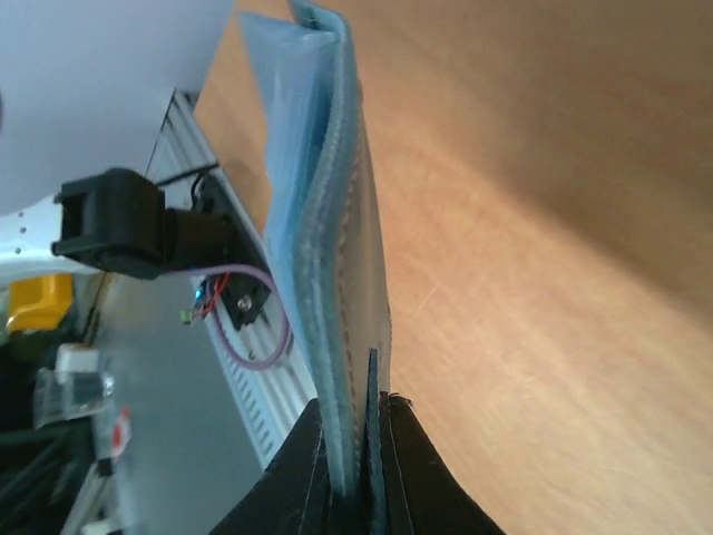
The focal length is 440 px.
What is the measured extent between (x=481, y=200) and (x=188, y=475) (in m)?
0.449

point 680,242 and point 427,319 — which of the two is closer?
point 680,242

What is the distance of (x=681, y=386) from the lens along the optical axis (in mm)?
178

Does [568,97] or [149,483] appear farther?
[149,483]

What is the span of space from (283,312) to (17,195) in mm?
521

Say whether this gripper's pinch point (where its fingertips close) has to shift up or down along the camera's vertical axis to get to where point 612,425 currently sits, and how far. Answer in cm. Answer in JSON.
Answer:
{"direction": "down", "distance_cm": 3.8}

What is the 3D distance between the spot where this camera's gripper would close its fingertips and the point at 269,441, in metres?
0.320

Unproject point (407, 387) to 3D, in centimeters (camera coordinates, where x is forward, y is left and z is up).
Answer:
(28.1, -3.5, -7.9)

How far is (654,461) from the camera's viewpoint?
0.182 m

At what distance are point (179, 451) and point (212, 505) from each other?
9.5cm

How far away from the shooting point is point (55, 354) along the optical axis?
90.6 centimetres

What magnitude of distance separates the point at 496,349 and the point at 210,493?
36.8 centimetres

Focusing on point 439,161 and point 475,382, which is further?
point 439,161

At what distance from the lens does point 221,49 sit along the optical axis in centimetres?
54.5

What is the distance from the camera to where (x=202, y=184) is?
51.9cm

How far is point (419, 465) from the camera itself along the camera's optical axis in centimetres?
6.3

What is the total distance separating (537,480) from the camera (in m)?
0.215

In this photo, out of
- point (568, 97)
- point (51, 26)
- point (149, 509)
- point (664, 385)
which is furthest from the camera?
point (149, 509)

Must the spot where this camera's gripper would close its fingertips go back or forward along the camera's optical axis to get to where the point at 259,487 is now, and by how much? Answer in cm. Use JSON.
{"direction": "back", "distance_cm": 3.7}

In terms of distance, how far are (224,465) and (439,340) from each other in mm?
292

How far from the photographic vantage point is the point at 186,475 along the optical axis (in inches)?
19.61

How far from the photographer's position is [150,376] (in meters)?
0.607

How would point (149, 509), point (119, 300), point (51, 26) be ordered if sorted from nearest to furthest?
point (51, 26) < point (149, 509) < point (119, 300)

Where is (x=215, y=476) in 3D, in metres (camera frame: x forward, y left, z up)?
(0.447, 0.142, -0.218)

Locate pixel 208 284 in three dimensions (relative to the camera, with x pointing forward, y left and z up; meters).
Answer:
(0.464, 0.153, -0.022)

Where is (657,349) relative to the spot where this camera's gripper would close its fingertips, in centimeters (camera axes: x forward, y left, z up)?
(8.9, -12.9, -0.2)

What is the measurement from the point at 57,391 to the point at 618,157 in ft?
2.672
